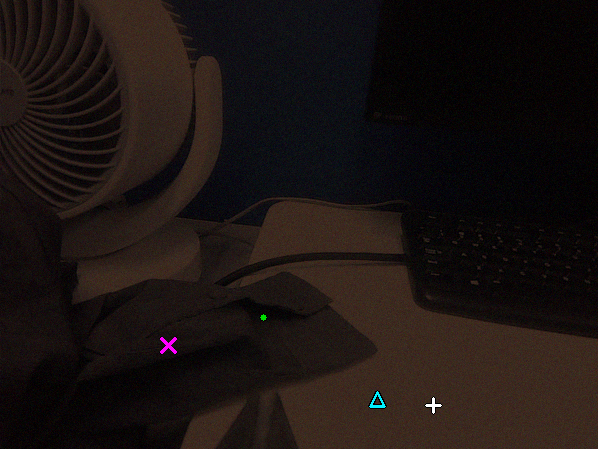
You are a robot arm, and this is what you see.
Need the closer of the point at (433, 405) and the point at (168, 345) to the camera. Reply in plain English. It's the point at (168, 345).
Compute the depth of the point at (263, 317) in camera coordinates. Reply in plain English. Maybe 0.287 metres.
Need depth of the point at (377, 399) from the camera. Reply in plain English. Close to 0.255 metres.
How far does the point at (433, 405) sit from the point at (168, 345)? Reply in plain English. I'd say 0.158 metres.
